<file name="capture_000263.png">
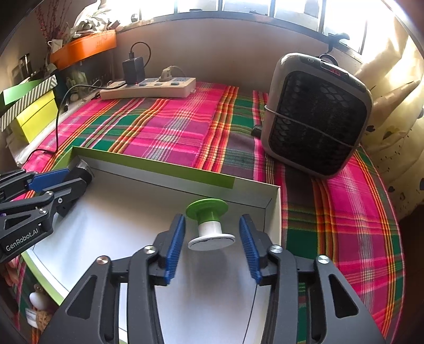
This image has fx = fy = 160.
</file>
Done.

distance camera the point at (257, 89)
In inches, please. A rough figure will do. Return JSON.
{"estimate_in": 16}
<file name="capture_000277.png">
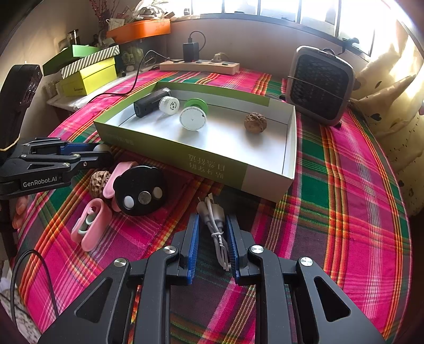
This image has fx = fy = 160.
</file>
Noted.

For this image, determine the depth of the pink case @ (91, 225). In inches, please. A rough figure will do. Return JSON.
{"estimate_in": 4}
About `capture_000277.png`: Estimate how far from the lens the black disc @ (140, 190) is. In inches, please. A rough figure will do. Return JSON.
{"estimate_in": 5}
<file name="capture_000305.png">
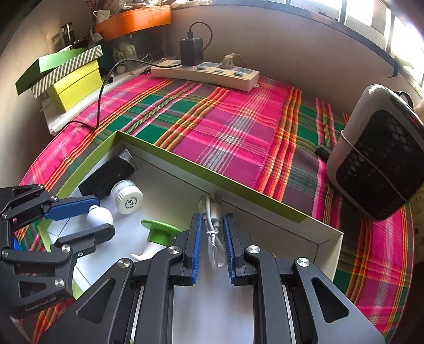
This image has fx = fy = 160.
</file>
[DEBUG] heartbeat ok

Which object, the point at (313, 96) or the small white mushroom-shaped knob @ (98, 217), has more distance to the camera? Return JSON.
{"estimate": "point at (313, 96)"}
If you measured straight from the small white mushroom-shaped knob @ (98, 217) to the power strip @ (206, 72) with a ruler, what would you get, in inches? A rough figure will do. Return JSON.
{"estimate_in": 12}
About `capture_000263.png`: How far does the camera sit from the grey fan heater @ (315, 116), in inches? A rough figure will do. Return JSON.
{"estimate_in": 5}
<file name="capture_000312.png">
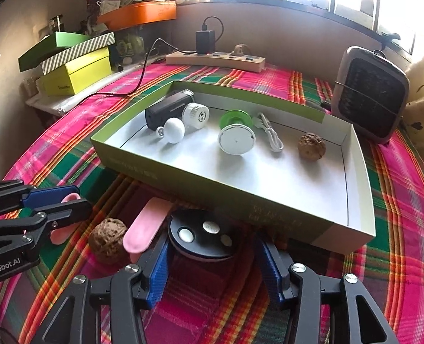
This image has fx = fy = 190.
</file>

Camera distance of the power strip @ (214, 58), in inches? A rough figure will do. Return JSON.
{"estimate_in": 15}
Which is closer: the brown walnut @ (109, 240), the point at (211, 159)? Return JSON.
{"estimate": "brown walnut @ (109, 240)"}
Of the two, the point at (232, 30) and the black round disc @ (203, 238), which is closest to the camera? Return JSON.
{"estimate": "black round disc @ (203, 238)"}
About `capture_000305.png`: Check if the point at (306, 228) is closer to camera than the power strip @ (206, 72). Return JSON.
{"estimate": true}
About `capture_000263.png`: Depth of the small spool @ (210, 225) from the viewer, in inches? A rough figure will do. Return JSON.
{"estimate_in": 4}
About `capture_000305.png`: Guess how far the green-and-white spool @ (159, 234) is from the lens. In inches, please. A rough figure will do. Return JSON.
{"estimate_in": 4}
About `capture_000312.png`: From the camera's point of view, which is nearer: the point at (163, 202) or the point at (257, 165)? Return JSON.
{"estimate": "point at (163, 202)"}
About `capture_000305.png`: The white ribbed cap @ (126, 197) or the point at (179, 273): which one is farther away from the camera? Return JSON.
{"estimate": "white ribbed cap @ (126, 197)"}
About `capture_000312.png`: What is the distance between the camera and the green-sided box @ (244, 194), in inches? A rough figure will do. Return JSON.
{"estimate_in": 4}
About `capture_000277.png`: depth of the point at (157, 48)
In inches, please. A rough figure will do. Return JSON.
{"estimate_in": 20}
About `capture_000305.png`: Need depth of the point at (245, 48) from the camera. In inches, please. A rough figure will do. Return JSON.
{"estimate_in": 13}
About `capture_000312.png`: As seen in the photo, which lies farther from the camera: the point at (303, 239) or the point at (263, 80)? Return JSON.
{"estimate": "point at (263, 80)"}
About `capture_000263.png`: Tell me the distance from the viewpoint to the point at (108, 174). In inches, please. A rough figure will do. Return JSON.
{"estimate_in": 7}
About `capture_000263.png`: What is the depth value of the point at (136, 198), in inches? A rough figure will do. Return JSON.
{"estimate_in": 6}
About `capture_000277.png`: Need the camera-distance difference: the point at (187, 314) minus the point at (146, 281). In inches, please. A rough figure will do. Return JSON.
{"estimate_in": 1}
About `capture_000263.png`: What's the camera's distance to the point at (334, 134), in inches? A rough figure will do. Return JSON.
{"estimate_in": 5}
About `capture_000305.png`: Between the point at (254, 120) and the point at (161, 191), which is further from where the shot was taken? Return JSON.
{"estimate": "point at (254, 120)"}
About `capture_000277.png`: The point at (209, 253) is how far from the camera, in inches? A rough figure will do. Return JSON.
{"estimate_in": 4}
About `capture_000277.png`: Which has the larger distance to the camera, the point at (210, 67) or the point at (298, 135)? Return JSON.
{"estimate": "point at (210, 67)"}
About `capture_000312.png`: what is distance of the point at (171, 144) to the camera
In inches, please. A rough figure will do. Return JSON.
{"estimate_in": 7}
